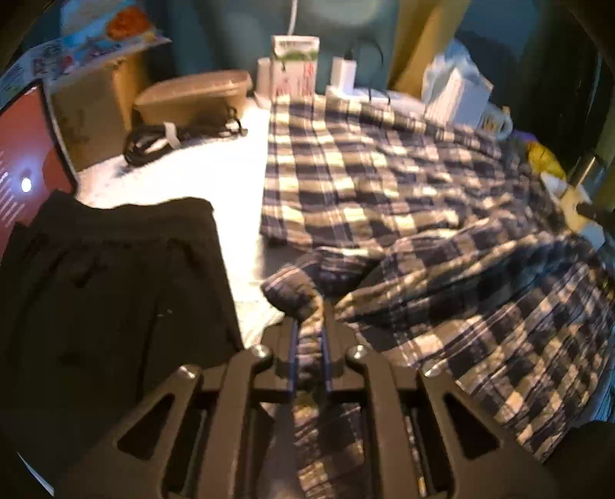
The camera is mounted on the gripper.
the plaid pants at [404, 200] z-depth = 7.8 inches
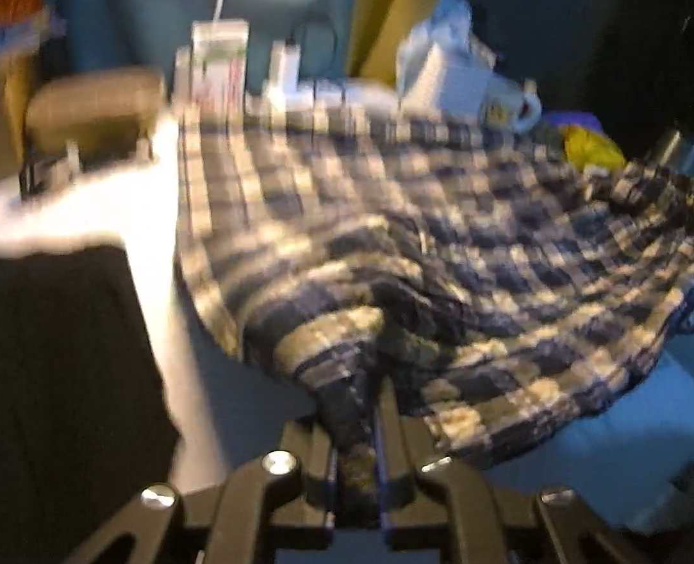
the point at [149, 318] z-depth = 9.3 inches
